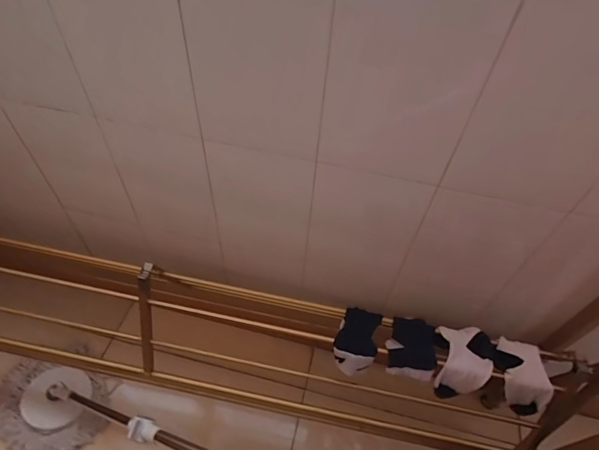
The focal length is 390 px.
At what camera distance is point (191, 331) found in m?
0.975

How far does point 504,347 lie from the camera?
29.01 inches

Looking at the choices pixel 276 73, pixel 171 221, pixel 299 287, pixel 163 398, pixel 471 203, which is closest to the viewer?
pixel 276 73

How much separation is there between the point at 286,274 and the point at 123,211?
1.350ft

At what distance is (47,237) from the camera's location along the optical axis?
1.167 m

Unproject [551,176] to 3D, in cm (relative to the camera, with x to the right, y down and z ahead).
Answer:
(36.7, -7.1, 57.1)

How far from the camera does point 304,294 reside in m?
1.024

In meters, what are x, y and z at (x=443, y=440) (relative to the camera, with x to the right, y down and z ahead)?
(0.296, 0.442, 0.805)

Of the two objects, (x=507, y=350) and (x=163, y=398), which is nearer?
(x=507, y=350)

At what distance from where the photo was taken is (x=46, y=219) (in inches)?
44.12

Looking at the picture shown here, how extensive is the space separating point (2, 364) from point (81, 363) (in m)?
0.376

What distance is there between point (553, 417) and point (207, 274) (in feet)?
2.637

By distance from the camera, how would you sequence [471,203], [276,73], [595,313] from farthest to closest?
[595,313], [471,203], [276,73]

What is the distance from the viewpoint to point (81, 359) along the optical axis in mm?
879

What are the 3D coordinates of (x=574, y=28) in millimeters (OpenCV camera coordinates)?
(290, -207, 413)

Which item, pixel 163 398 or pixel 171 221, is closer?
pixel 171 221

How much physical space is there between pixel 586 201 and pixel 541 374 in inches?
12.88

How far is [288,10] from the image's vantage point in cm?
49.3

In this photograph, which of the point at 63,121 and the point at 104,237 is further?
the point at 104,237

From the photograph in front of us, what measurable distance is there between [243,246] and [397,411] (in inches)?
25.02

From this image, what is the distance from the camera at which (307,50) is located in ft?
1.795

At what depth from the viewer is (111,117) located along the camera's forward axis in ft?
2.221

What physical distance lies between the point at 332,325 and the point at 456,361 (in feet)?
1.174
